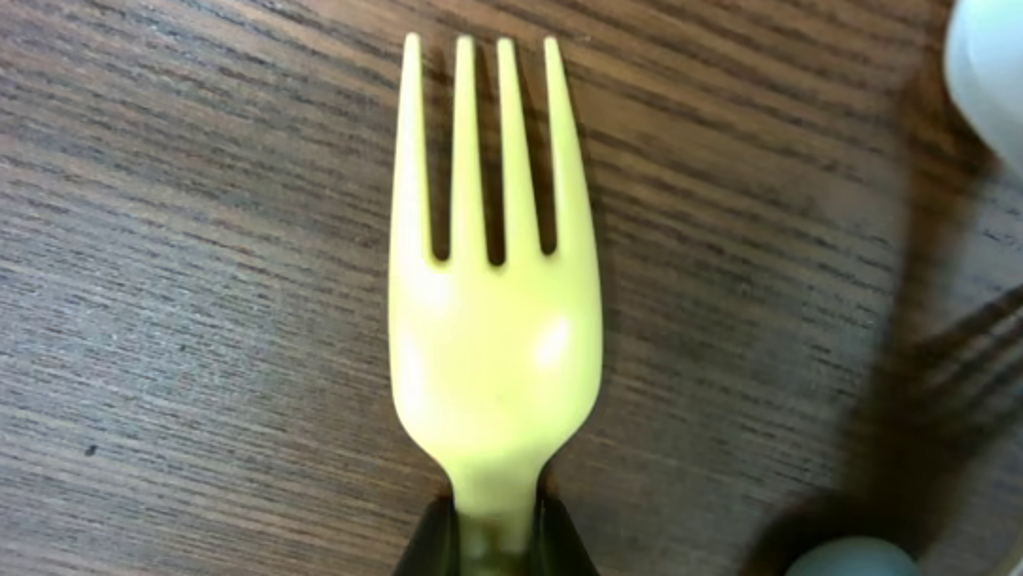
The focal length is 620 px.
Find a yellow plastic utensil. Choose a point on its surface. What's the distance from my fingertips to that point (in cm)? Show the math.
Where the fingertips would meet: at (495, 530), depth ≈ 9.5 cm
Yellow plastic utensil: at (493, 323), depth ≈ 7.9 cm
Forward = object depth − fingertip depth = 7.9 − 9.5 = -1.6 cm
Right of the fingertips ≈ 0.0 cm
Down from the fingertips ≈ -3.2 cm
Distance = √(forward² + right² + down²) = √((-1.6)² + 0.0² + (-3.2)²) = 3.6 cm
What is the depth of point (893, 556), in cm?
9.4
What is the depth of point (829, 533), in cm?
9.9
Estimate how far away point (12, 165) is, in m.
0.075
